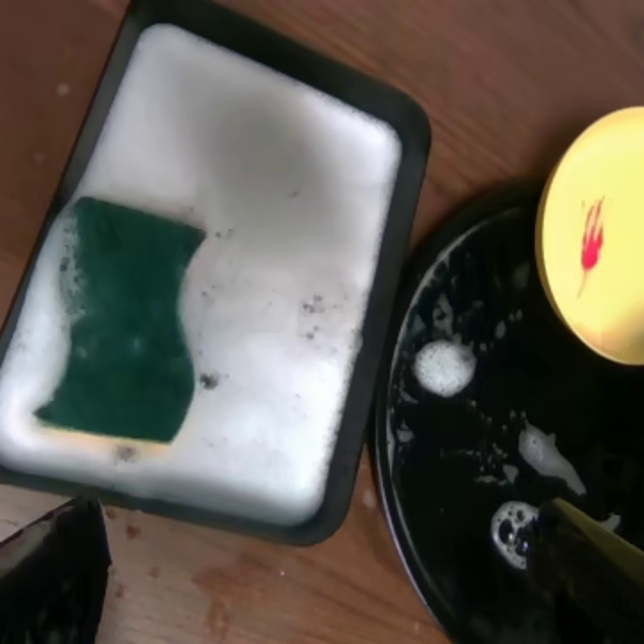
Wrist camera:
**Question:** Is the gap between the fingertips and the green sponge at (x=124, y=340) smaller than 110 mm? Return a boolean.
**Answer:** false

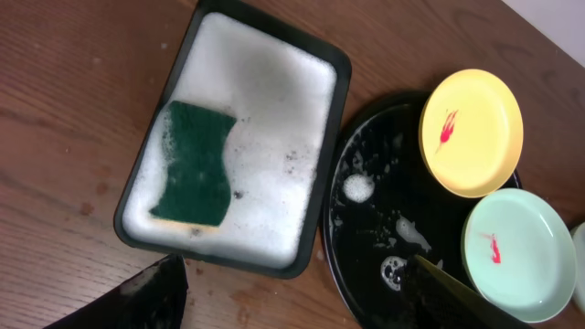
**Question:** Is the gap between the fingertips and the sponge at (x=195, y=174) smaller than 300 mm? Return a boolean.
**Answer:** true

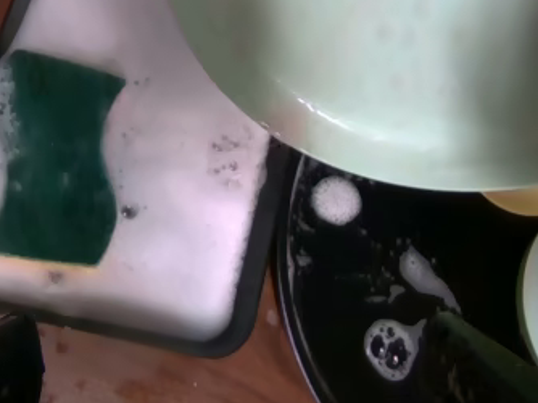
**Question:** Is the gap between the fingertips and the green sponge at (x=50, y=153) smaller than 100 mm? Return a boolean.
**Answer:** false

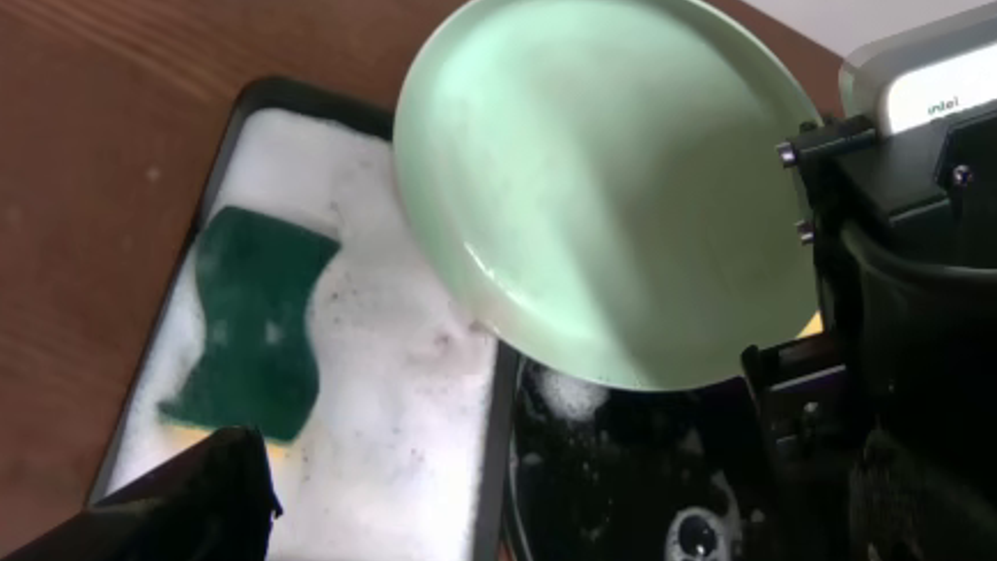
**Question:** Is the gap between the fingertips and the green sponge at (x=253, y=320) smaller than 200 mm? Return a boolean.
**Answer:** false

